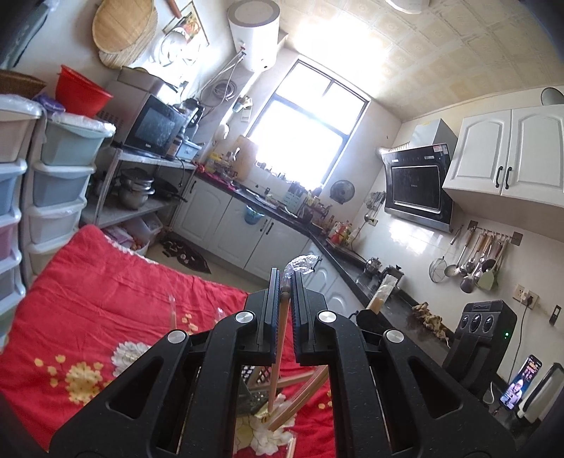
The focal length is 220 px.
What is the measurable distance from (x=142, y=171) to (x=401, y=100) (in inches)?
112.65

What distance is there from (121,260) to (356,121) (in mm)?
2962

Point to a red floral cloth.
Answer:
(87, 299)

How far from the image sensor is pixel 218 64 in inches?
63.80

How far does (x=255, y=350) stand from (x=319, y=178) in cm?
269.7

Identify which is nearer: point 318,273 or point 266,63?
point 318,273

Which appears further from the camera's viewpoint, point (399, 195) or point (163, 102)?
point (399, 195)

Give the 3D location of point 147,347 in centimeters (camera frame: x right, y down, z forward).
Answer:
(-25.8, 23.7, 30.9)

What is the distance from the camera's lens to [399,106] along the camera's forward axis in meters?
2.244

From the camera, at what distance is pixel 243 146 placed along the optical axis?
2360 mm

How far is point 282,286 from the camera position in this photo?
113 millimetres

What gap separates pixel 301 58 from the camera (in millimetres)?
2296

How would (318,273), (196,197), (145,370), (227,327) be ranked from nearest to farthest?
1. (145,370)
2. (227,327)
3. (318,273)
4. (196,197)

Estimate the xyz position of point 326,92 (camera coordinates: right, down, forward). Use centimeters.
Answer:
(60.3, -178.3, 249.1)

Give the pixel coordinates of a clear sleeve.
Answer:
[298,266]

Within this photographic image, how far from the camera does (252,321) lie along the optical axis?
7.8 centimetres

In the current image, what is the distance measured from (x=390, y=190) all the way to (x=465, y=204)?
917 millimetres

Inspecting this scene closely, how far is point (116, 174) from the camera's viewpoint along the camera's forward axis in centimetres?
108.7

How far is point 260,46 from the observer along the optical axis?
1.431 m
